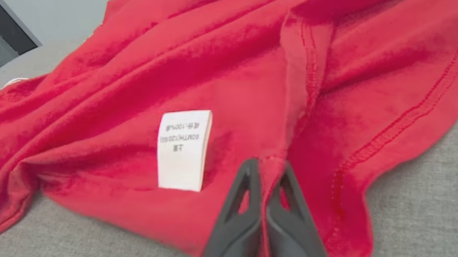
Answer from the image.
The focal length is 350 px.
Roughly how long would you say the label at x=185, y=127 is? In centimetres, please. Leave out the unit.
3.6
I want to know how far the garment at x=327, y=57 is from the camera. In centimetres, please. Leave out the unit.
18.5
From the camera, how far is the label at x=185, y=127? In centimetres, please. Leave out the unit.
16.2
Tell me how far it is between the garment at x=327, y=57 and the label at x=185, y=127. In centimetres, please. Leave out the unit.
8.3
